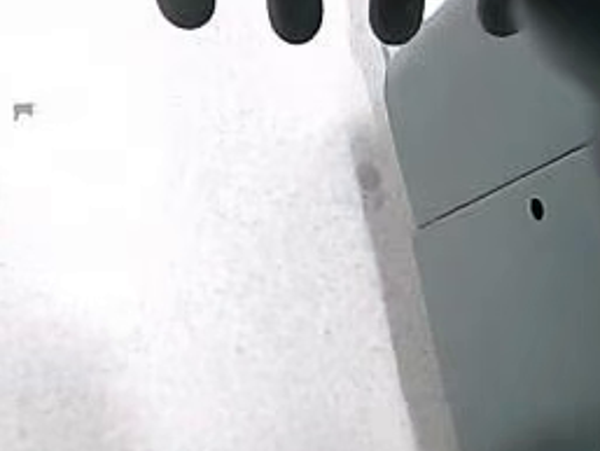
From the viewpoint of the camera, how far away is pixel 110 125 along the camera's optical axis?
530 millimetres

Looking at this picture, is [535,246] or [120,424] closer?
[535,246]

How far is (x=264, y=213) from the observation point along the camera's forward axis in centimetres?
54.2

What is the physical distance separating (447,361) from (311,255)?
130mm

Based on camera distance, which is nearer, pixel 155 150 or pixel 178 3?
pixel 178 3

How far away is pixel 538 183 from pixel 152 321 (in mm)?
273

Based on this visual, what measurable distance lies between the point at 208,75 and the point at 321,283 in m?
0.178

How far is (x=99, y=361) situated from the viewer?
0.479m

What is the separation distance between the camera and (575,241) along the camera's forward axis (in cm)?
33.3

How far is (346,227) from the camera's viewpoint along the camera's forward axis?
0.556m

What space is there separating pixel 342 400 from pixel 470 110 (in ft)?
0.749

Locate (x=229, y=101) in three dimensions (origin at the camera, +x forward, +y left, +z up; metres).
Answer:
(0.562, 0.051, 0.093)

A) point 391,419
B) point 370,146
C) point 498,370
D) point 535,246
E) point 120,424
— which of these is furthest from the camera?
point 370,146

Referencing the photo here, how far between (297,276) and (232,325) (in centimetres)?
6.0

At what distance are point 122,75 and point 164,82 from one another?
29 millimetres

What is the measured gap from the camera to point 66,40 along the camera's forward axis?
0.540 m

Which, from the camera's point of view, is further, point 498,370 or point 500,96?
point 498,370

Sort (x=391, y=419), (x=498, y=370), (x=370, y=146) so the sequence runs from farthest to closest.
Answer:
(x=370, y=146) → (x=391, y=419) → (x=498, y=370)

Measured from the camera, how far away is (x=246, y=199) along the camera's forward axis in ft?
1.775

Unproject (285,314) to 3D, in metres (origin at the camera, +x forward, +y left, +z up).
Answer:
(0.522, 0.009, -0.064)

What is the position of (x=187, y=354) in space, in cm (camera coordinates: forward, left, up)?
(49.5, 7.4, -8.7)

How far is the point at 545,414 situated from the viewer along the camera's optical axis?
379mm

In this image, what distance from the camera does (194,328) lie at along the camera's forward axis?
0.502 metres
